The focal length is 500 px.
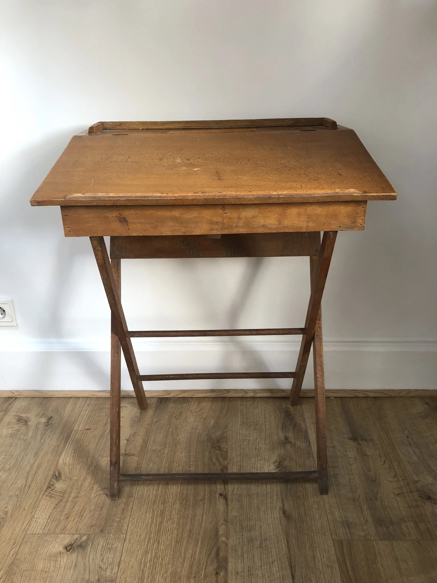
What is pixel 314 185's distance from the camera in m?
1.19

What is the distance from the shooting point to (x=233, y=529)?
1.50 meters

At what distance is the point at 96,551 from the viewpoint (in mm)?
1446

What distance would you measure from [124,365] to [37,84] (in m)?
1.11

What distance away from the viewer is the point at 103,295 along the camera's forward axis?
1.98m

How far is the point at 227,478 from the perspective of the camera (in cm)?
161

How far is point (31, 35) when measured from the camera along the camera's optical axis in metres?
1.59

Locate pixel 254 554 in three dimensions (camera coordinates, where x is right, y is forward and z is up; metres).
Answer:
(0.10, 1.43, -0.75)

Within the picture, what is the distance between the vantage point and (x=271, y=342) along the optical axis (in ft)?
6.70

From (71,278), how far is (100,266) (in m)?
0.61

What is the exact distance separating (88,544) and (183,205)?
40.6 inches

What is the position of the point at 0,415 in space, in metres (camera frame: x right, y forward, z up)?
(-0.88, 2.01, -0.50)

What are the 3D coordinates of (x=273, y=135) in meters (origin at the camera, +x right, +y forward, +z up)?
(0.16, 1.44, 0.45)

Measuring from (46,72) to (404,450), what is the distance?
70.5 inches

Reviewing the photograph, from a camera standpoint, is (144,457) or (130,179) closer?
(130,179)

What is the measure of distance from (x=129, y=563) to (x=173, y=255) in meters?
0.93

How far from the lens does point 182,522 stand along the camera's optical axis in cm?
153

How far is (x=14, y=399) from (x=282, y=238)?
1324 mm

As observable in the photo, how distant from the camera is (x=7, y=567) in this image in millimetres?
1406

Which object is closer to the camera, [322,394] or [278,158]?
[278,158]

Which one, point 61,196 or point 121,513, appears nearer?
point 61,196
